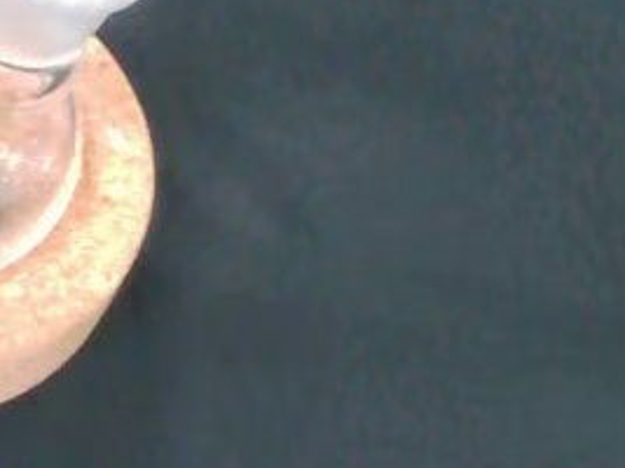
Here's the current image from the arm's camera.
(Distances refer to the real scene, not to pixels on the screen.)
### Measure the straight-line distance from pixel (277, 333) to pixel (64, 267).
The distance is about 5.4 cm.

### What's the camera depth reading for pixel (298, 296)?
Depth: 28.6 cm.

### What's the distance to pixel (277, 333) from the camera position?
It's roughly 28.2 cm from the lens.

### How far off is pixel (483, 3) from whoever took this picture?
33.4 cm.

